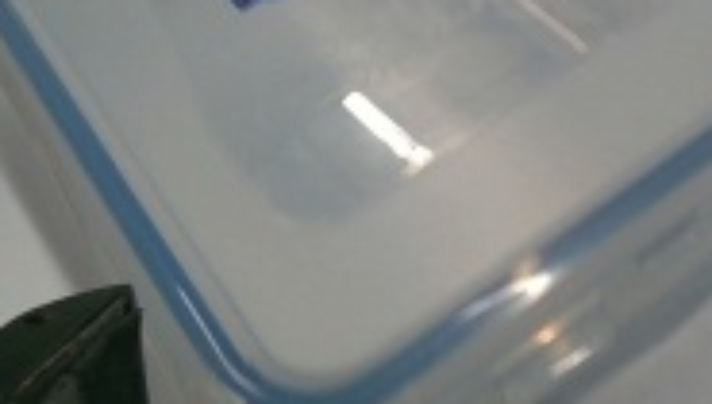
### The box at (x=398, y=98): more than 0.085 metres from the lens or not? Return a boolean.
true

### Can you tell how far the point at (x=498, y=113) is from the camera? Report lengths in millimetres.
Around 133 millimetres.

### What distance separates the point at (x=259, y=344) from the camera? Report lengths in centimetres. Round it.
Around 12 centimetres.

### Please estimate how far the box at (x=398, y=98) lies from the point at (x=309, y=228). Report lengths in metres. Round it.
Somewhere around 0.03 metres.

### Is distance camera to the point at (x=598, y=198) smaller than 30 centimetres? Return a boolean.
true

